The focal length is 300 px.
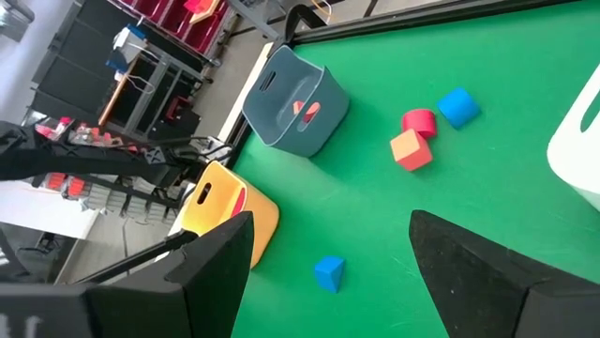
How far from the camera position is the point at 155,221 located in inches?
101.90

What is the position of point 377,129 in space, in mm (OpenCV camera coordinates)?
(103, -54, 407)

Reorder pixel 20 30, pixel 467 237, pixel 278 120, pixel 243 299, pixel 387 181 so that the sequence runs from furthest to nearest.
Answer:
pixel 20 30 → pixel 278 120 → pixel 243 299 → pixel 387 181 → pixel 467 237

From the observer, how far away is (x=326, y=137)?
460 millimetres

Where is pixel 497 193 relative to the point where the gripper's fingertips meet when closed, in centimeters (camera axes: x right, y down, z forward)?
(16.5, 0.3, 15.9)

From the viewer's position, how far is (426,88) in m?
0.374

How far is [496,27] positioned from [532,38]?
0.046 meters

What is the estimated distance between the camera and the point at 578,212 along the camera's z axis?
0.730 ft

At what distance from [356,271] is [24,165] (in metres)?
0.484

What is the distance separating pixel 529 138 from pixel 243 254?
28.7cm

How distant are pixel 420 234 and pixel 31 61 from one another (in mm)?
4553

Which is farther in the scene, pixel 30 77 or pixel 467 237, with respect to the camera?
pixel 30 77

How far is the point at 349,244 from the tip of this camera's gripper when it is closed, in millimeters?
273

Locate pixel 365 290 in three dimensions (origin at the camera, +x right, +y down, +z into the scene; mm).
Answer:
(70, 132, 328)

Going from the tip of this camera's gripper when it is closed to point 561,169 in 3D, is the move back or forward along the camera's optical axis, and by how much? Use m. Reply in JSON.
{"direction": "forward", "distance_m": 0.062}

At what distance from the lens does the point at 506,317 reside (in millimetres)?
62

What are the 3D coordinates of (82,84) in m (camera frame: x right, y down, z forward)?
(-2.469, -0.955, 3.388)

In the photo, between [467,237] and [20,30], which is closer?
[467,237]

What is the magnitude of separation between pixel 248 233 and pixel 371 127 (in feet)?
1.150

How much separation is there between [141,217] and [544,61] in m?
2.713

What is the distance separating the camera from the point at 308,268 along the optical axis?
400 mm

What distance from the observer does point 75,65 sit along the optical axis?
332.5 centimetres

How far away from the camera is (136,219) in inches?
96.98

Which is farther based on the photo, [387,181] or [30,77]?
[30,77]

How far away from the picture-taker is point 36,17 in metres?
3.239

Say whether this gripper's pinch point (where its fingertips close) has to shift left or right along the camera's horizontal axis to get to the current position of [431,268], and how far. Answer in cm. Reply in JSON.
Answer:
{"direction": "right", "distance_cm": 2.8}

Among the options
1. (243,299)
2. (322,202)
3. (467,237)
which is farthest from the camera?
(243,299)
